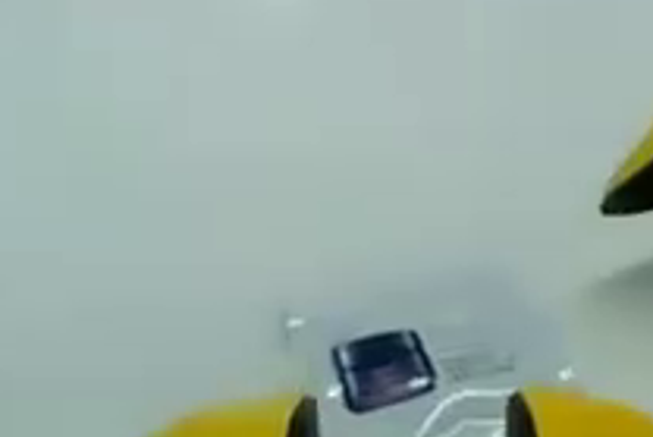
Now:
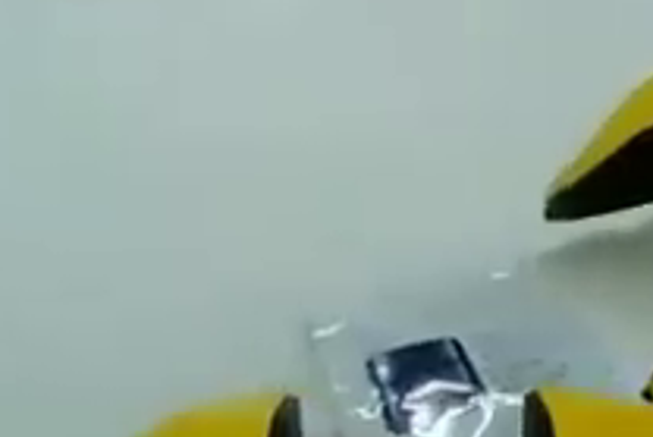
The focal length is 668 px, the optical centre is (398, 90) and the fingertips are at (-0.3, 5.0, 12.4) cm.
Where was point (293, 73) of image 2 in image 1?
[290, 86]
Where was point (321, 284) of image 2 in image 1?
[317, 288]
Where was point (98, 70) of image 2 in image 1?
[106, 81]
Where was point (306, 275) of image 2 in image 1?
[304, 280]
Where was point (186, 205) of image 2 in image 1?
[182, 207]
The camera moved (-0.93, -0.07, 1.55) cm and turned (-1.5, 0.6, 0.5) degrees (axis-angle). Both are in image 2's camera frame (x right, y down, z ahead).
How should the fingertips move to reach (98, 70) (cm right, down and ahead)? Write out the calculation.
In image 1: (106, 81)
Lens distortion: too large to triangulate
Estimated depth ≈ 27.6 cm
Right of the camera ≈ -13.4 cm
Down from the camera ≈ -0.9 cm
Offset = (right, down, depth) - fingertips = (-13.4, -0.9, 27.6) - (-0.3, 5.0, 12.4) = (-13.1, -5.9, 15.2) cm
Would closing now pinch that exact spot? no
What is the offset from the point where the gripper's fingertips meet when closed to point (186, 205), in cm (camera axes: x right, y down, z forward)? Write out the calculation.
In image 1: (182, 207)
Lens distortion: too large to triangulate
Estimated depth ≈ 18.7 cm
Right of the camera ≈ -6.2 cm
Down from the camera ≈ 3.4 cm
Offset = (right, down, depth) - fingertips = (-6.2, 3.4, 18.7) - (-0.3, 5.0, 12.4) = (-5.9, -1.6, 6.3) cm
Would closing now pinch that exact spot? no
